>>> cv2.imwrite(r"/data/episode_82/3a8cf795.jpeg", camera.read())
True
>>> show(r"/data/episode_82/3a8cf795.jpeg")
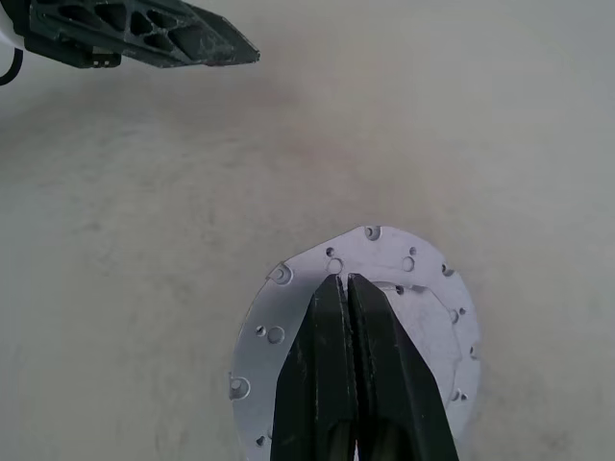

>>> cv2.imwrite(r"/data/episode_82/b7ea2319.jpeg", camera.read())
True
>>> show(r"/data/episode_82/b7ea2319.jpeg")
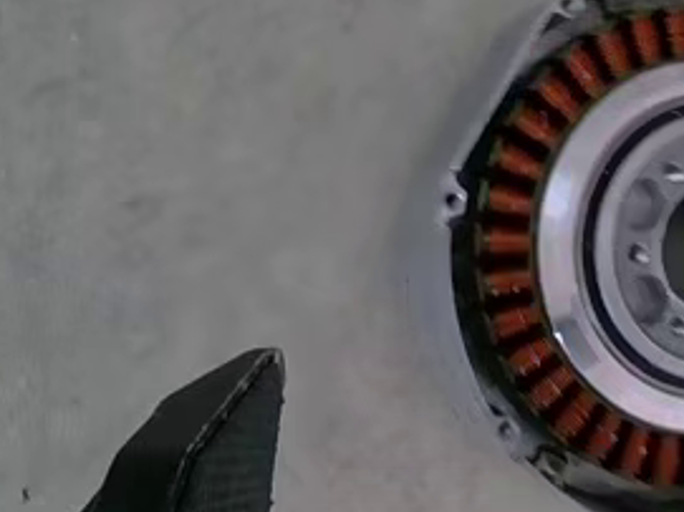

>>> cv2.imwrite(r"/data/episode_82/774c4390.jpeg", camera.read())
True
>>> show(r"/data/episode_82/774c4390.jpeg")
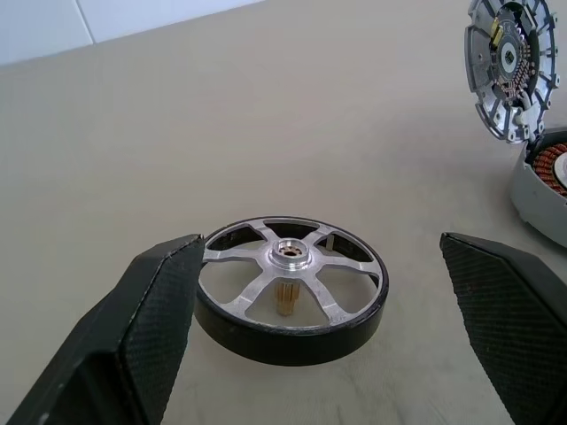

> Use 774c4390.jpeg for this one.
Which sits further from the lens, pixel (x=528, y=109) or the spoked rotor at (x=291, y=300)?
Pixel (x=528, y=109) is further away.
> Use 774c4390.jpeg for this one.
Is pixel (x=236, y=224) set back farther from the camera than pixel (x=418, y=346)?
yep
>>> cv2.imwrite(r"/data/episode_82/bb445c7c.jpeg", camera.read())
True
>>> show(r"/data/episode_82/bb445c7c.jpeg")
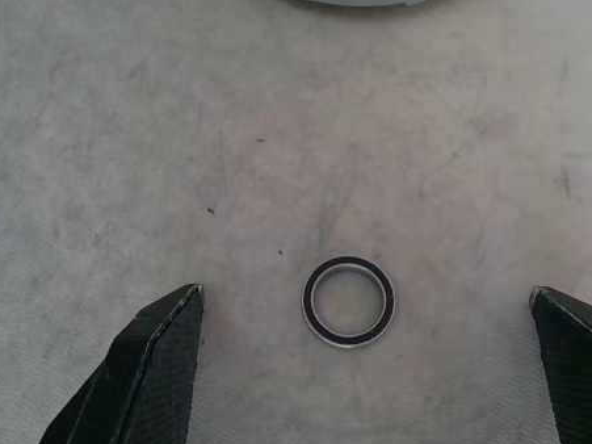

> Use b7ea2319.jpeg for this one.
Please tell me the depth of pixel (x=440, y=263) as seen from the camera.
I'd say 6.0 in.
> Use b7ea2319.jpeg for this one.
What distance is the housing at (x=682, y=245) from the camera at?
Depth: 6.2 in.
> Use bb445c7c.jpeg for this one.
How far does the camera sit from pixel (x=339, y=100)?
Estimated at 5.1 in.
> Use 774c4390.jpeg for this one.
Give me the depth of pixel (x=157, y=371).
Somewhere near 2.6 in.
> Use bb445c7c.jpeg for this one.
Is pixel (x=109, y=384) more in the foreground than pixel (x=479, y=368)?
yep
